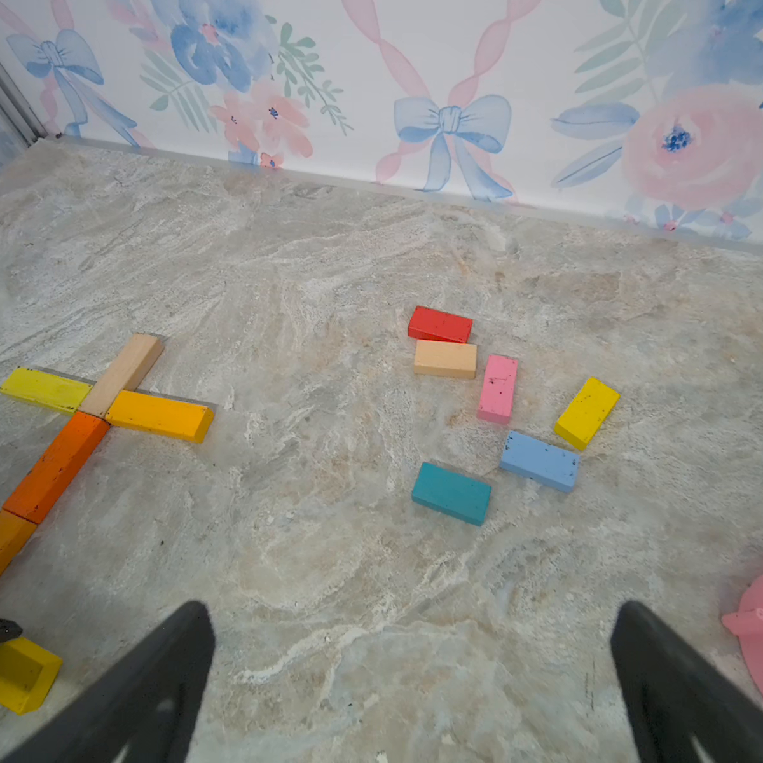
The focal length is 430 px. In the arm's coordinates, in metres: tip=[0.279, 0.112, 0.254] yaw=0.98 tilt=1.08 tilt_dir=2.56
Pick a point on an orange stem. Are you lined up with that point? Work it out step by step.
Orange stem: pixel (56, 459)
Where the gripper would land if lowered vertically: (426, 680)
Error right in the picture ≈ -0.316 m
Error up in the picture ≈ 0.146 m
Picture right, in the arm's axes = (cos(yaw), sin(yaw)) = (cos(0.98), sin(0.98)) = (0.557, 0.830)
Picture up, in the arm's axes = (-sin(yaw), cos(yaw)) = (-0.830, 0.557)
Move = error right × picture right + error up × picture up = -0.316 × (0.557, 0.830) + 0.146 × (-0.830, 0.557) = (-0.297, -0.181) m
Target = tip + move = (0.279, 0.112) + (-0.297, -0.181) = (-0.018, -0.069) m
Distance to move = √((-0.297)² + (-0.181)²) = 0.348 m
Lined up (within 0.02 m)? 0.348 ≥ 0.02, so no
